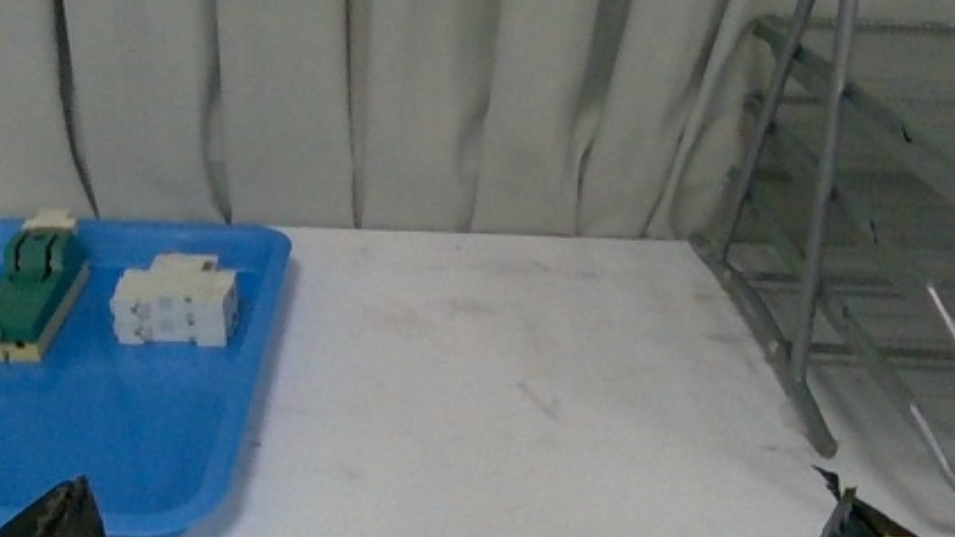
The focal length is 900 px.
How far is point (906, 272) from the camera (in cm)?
46.0
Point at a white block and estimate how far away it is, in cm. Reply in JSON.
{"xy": [178, 302], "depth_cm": 58.9}
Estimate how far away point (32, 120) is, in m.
0.710
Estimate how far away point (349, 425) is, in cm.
52.8
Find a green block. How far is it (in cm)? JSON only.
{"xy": [28, 297], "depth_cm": 60.4}
